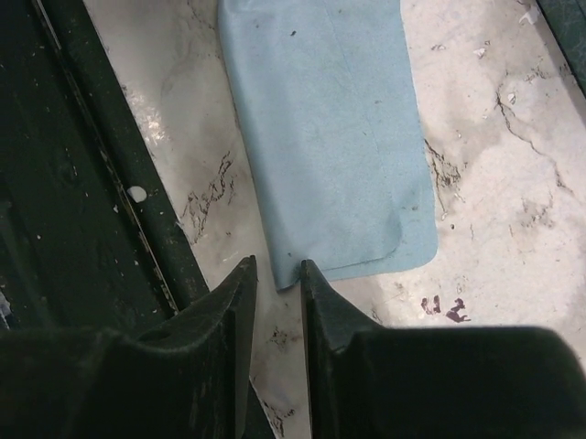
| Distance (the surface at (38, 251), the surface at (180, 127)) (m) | 0.082 |
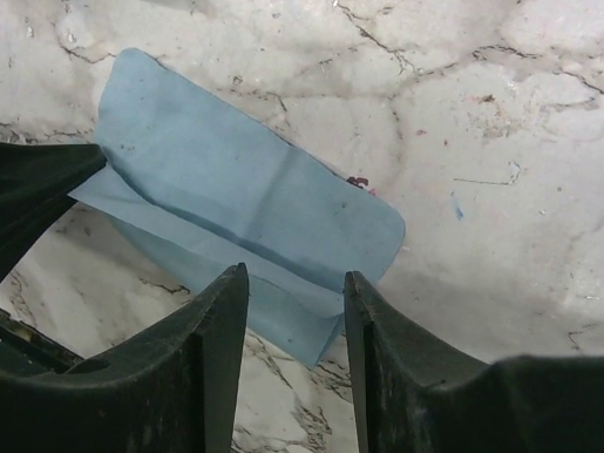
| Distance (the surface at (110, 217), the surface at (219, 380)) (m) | 0.130 |
